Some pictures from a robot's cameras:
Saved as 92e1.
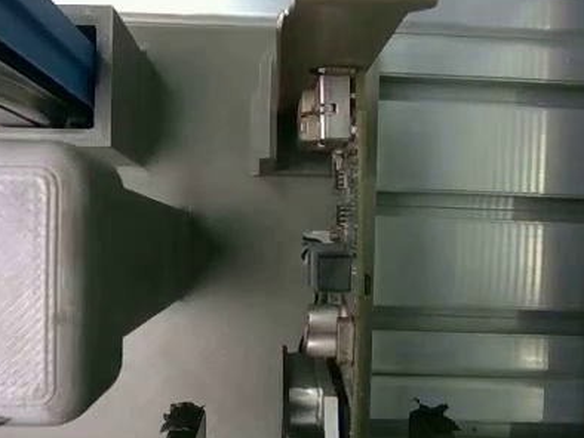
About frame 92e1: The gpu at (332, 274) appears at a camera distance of 0.124 m.
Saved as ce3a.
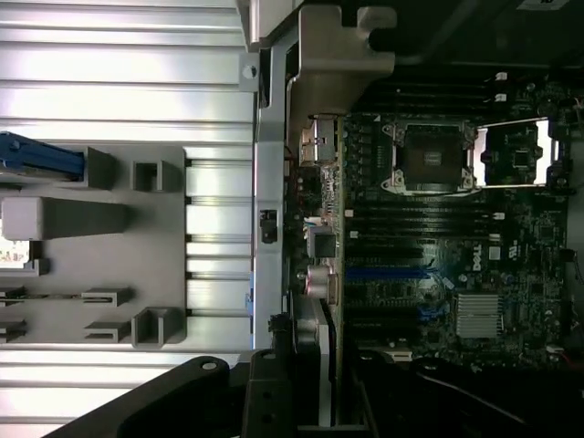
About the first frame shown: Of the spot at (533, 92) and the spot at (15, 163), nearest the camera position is the spot at (15, 163).
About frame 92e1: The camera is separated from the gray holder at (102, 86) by 0.155 m.
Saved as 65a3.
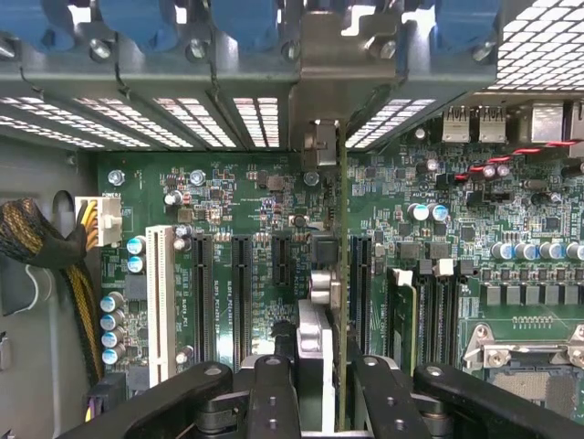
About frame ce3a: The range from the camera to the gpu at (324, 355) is 0.114 m.
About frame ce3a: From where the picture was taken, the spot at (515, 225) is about 0.363 m away.
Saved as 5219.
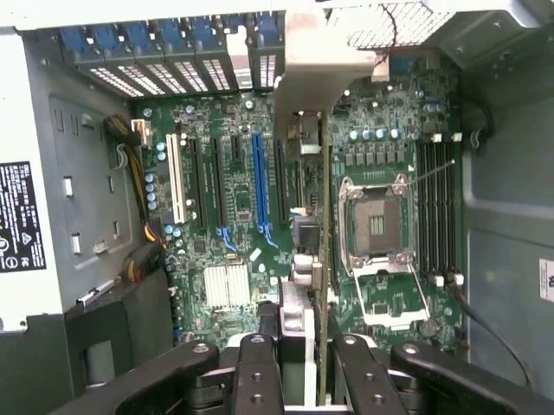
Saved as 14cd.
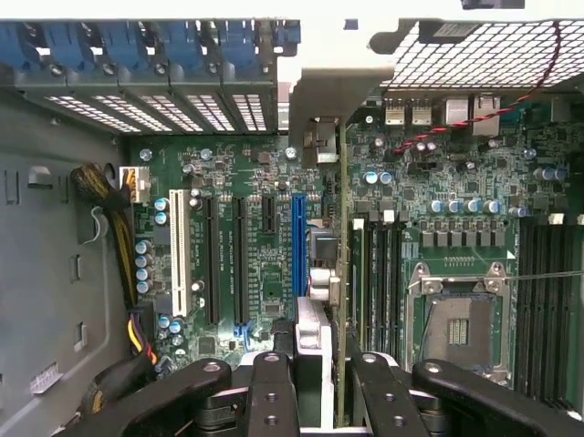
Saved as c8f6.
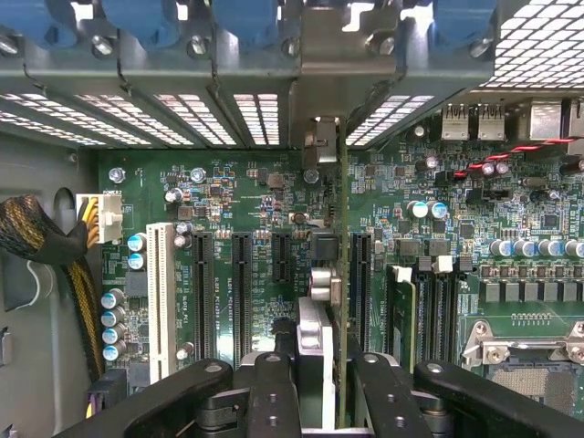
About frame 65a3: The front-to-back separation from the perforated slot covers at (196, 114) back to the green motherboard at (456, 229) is 0.081 m.
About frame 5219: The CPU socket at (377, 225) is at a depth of 0.350 m.
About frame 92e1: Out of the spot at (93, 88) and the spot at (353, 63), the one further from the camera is the spot at (93, 88).
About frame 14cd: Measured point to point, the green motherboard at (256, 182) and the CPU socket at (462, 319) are 0.179 m apart.
